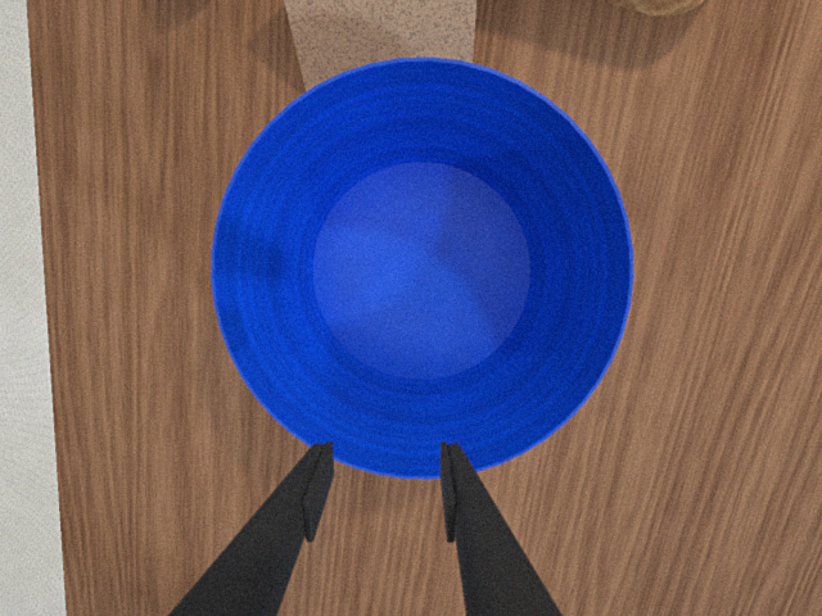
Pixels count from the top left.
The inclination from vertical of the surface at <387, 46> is 53°.
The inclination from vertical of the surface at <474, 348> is 90°.
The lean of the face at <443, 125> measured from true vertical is 17°.
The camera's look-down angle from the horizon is 79°.
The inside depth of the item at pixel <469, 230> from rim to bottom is 73 mm.
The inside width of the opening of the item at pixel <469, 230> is 185 mm.
